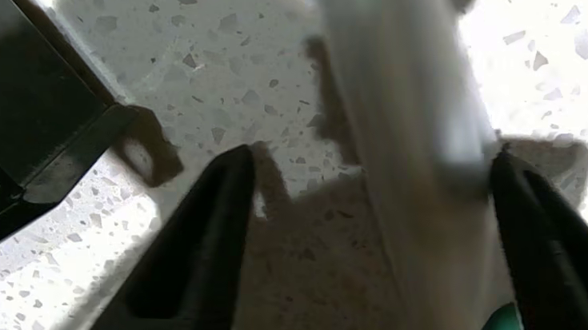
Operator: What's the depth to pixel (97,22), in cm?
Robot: It's 12.8 centimeters away.
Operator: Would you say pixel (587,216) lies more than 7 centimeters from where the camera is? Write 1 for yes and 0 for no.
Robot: 1
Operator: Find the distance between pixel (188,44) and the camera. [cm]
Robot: Somewhere near 12.7 centimeters.
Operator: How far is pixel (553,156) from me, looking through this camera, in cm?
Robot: Roughly 12.6 centimeters from the viewpoint.
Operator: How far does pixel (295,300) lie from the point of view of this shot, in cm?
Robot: Roughly 15.7 centimeters from the viewpoint.
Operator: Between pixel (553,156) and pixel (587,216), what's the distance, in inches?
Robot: I get 0.8 inches.
